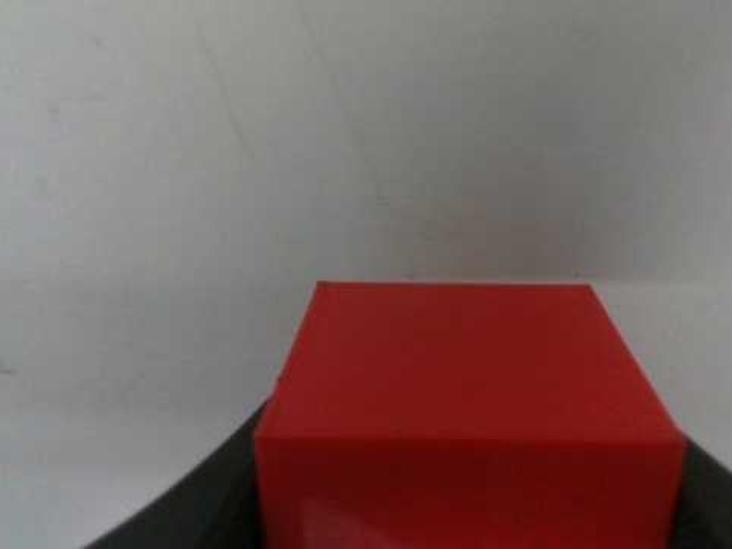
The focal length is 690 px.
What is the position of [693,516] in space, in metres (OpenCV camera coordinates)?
(0.040, 0.030, 0.082)

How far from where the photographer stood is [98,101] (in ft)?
0.542

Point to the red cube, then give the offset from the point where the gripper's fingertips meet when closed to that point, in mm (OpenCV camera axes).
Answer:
(470,412), offset (-1, -13, -27)

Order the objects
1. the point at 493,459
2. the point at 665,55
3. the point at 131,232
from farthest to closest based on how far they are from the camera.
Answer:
1. the point at 131,232
2. the point at 665,55
3. the point at 493,459

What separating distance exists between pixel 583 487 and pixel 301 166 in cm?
10.3

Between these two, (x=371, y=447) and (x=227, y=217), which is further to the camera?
(x=227, y=217)

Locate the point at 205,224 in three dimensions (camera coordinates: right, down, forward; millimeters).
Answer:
(-39, -12, 169)

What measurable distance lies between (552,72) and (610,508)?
10.1cm

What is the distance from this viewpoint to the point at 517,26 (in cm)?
15.1

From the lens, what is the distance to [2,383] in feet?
0.605

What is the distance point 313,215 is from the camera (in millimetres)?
166

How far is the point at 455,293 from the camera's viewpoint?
135 millimetres

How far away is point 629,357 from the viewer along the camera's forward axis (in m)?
0.108

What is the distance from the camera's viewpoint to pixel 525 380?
10.0 cm

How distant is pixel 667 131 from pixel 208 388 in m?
0.128

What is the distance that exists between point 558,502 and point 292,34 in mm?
117

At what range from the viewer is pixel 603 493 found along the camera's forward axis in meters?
0.085

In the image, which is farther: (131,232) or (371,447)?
(131,232)
